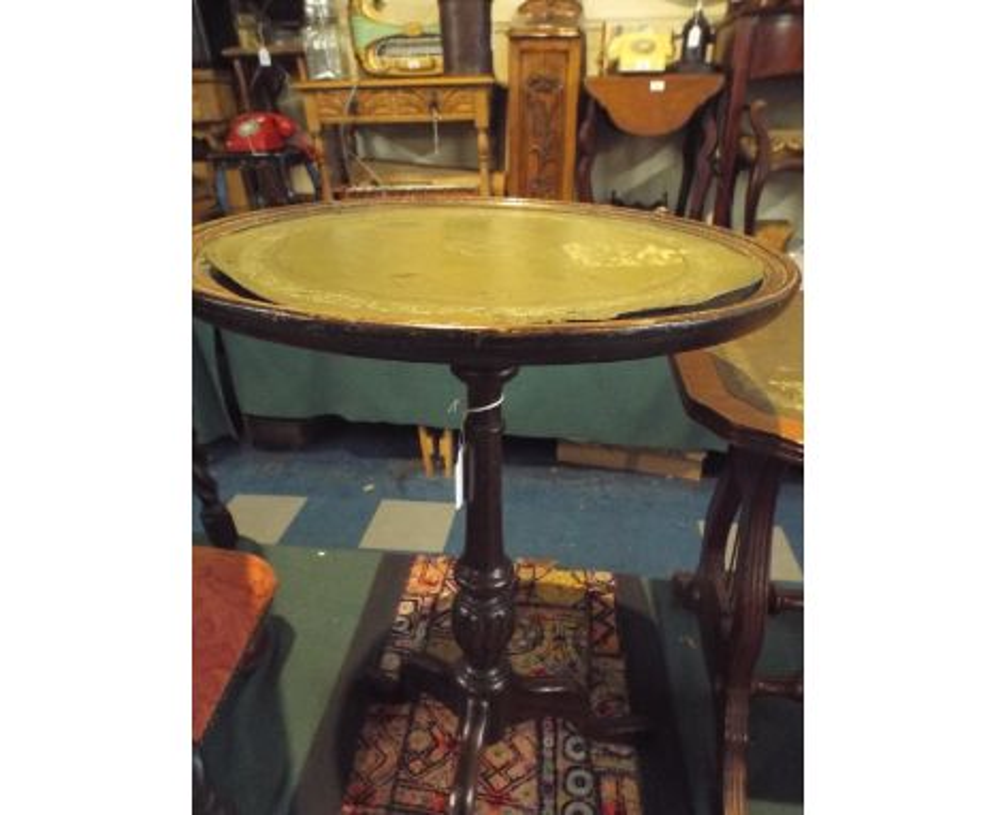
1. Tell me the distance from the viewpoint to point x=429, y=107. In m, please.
The camera is 2.49 metres from point x=429, y=107.
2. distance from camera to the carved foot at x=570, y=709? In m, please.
Roughly 1.28 metres.
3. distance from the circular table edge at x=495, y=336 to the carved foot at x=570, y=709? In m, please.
Just about 0.75 metres.
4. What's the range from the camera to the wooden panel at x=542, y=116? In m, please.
It's roughly 2.50 metres from the lens.
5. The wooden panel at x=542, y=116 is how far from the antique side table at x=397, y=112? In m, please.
Approximately 0.43 metres.
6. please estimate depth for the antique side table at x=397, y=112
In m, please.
Depth: 2.50 metres.
